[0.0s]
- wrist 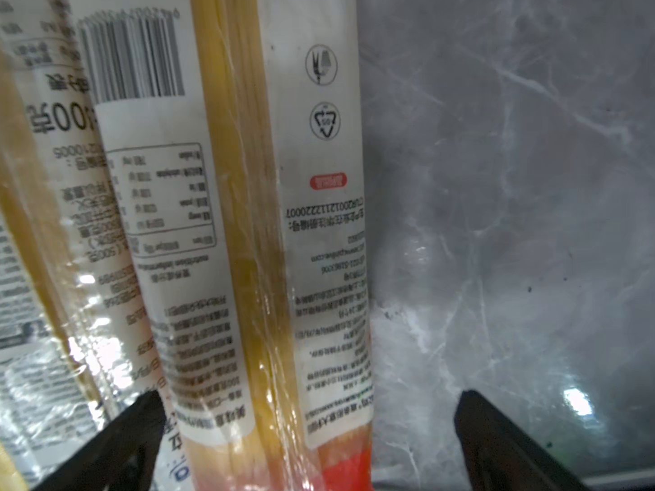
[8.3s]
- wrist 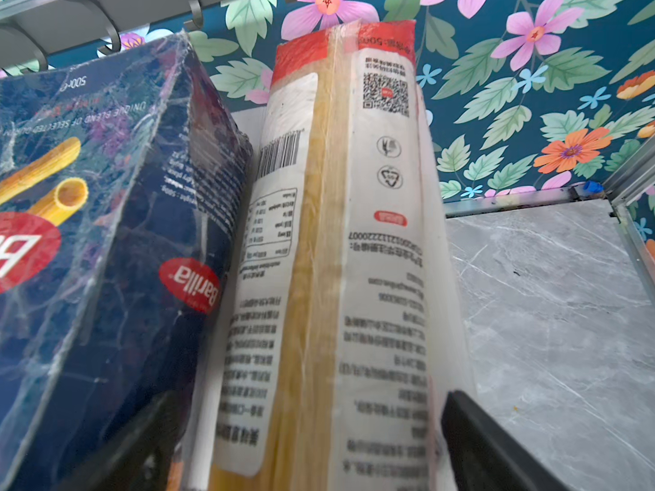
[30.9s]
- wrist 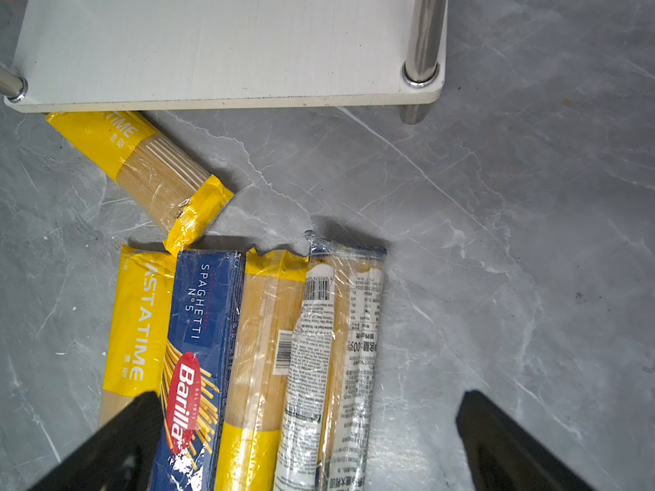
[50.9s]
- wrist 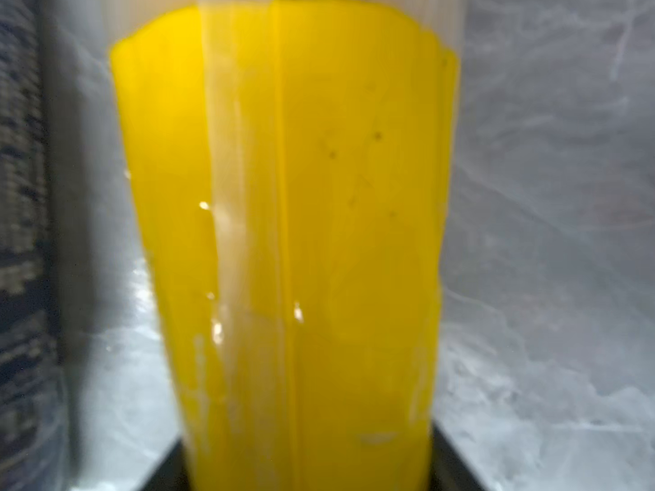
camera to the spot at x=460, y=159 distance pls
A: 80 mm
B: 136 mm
A
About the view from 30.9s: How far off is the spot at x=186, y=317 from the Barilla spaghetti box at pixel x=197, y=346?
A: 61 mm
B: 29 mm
B
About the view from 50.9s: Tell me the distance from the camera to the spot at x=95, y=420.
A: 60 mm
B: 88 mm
B
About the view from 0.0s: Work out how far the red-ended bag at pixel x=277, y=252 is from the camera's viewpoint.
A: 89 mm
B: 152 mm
A
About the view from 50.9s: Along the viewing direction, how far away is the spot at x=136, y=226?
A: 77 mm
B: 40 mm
A
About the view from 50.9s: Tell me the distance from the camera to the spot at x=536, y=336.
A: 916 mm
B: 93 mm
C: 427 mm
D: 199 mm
B
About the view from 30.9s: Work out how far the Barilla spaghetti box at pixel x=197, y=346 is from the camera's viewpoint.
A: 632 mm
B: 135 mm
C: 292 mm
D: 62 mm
C
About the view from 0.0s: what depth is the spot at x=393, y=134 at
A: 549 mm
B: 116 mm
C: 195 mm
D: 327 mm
B
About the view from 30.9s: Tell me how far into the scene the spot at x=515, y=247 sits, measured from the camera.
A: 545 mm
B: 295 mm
B
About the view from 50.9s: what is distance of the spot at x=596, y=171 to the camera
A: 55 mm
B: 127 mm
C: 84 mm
C
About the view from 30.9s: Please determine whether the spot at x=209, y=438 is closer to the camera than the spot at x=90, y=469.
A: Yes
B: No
B
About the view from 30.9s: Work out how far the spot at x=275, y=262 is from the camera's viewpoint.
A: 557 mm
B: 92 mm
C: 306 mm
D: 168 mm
C
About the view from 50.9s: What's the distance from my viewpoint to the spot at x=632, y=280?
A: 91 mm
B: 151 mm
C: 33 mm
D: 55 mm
A
